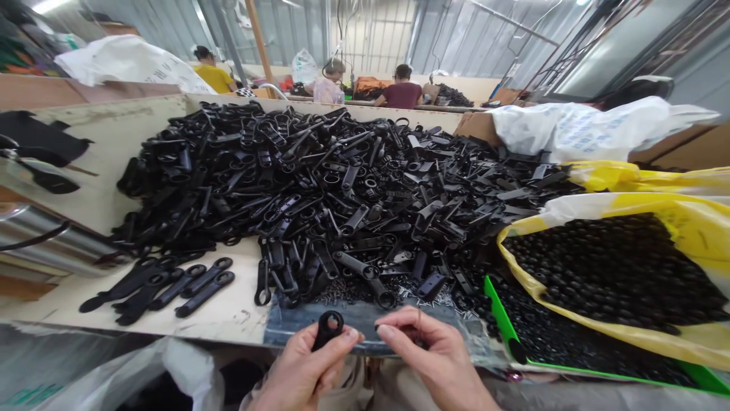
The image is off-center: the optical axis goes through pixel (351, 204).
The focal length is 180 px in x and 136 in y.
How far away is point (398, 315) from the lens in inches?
8.57

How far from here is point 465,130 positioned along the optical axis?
19.99 inches

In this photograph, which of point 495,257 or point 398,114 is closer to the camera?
point 495,257

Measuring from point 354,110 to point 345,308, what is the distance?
593mm

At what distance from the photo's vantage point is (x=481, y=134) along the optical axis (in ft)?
1.687

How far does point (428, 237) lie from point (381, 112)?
43.4cm

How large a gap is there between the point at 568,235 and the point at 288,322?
572mm

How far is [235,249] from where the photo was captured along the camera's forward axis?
398 millimetres

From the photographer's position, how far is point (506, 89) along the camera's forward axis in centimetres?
218.5

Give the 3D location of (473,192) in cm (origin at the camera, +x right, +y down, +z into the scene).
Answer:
(27.5, -3.5, 40.7)

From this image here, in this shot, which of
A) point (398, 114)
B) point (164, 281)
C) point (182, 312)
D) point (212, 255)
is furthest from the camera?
point (398, 114)

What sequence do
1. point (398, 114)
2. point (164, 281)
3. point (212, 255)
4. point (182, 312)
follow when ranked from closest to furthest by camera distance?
point (182, 312) → point (164, 281) → point (212, 255) → point (398, 114)

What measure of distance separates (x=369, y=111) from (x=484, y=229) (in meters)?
0.463

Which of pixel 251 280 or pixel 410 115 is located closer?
pixel 251 280

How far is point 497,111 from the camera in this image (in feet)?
1.589

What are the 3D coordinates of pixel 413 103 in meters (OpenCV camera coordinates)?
(0.651, -1.412, 1.901)

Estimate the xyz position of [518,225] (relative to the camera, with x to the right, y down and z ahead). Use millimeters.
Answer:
(304, 51, 327)

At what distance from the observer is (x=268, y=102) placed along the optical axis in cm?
45.7

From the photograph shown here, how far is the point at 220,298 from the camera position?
1.022 ft

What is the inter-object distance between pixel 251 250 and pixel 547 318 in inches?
21.84

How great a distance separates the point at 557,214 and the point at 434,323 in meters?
0.318

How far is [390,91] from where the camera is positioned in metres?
1.842

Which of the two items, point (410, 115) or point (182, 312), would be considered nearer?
point (182, 312)
